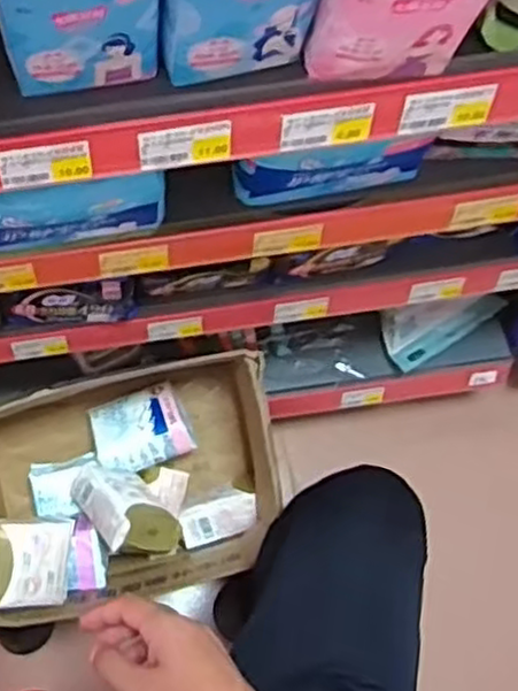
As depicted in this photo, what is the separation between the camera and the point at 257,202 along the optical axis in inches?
25.33

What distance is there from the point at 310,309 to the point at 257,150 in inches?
14.70

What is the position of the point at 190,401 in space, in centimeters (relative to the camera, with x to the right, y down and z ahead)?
(-10.2, 7.6, 106.0)

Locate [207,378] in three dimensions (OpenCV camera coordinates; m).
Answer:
(-0.078, 0.045, 1.066)

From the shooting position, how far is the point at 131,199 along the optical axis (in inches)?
21.52

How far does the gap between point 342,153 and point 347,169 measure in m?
0.03

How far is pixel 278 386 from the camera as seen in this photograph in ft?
3.65

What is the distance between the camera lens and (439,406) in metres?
1.29

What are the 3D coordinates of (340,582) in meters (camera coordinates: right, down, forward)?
(0.066, 0.211, 0.721)

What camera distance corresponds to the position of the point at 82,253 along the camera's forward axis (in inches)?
24.69

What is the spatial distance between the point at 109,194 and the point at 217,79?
11.4cm

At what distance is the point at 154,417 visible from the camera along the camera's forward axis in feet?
3.18

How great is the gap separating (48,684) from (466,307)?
77.5cm

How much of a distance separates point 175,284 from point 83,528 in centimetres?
32.8

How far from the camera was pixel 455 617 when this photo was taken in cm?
163.0

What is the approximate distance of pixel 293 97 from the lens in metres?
0.50

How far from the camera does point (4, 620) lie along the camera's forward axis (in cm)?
81.2
